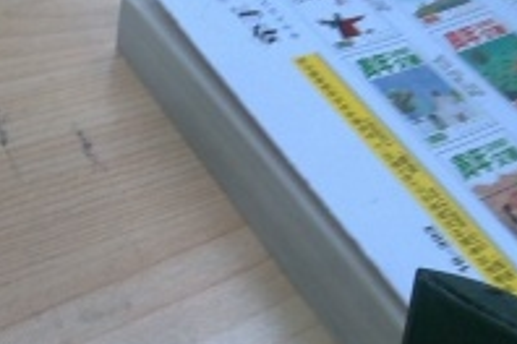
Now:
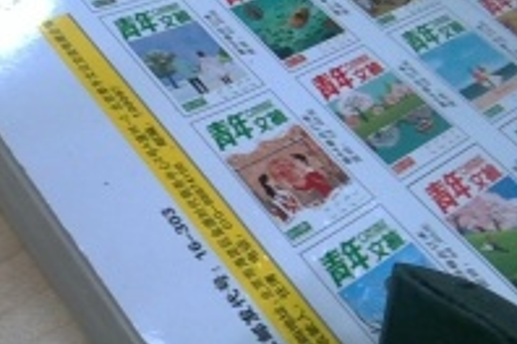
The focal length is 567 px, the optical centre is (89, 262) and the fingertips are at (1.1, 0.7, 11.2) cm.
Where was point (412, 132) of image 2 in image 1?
out of view
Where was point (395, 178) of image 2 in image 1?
out of view
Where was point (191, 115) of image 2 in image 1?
[435, 148]
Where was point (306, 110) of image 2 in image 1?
out of view
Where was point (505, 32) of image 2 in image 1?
out of view
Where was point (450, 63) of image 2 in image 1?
out of view
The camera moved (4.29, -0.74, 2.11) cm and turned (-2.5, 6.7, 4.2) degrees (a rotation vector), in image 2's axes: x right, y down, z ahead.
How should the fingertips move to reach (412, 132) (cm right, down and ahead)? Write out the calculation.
In image 1: out of view, so can't triangulate
Depth ≈ 12.8 cm
Right of the camera = (x − centre x) × depth ÷ focal length = (412 − 89) × 12.8 ÷ 567 = 7.3 cm
Down from the camera = (y − centre y) × depth ÷ focal length = (132 − 262) × 12.8 ÷ 567 = -2.9 cm
From the fingertips = (right, down, depth) − fingertips = (7.3, -2.9, 12.8) − (1.1, 0.7, 11.2) = (6.2, -3.6, 1.6) cm
Would the fingertips close on that exact spot? no
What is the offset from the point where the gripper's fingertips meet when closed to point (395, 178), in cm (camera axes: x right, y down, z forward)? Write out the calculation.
In image 1: out of view, so can't triangulate
Depth ≈ 12.1 cm
Right of the camera = (x − centre x) × depth ÷ focal length = (395 − 89) × 12.1 ÷ 567 = 6.5 cm
Down from the camera = (y − centre y) × depth ÷ focal length = (178 − 262) × 12.1 ÷ 567 = -1.8 cm
From the fingertips = (right, down, depth) − fingertips = (6.5, -1.8, 12.1) − (1.1, 0.7, 11.2) = (5.4, -2.5, 0.9) cm
Would the fingertips close on that exact spot? no
